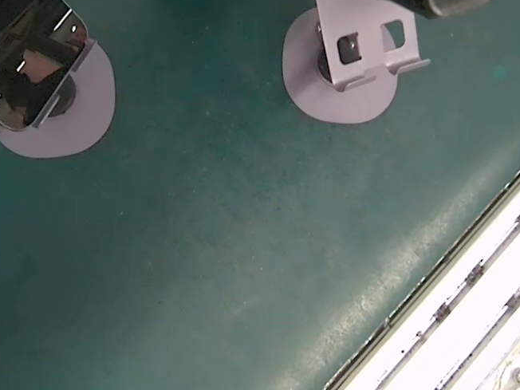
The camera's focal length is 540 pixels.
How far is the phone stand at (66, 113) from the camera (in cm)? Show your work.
True size ≈ 7.9 cm
Edge pixels: (15, 153), (114, 78)
Size in pixels = √((114 − 15)² + (153 − 78)²) = 124 px
Depth = focal length × true size / size in pixels = 540 × 7.9 / 124 = 34.4 cm
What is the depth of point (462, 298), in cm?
35.5
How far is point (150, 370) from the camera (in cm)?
32.9
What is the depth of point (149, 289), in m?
0.339
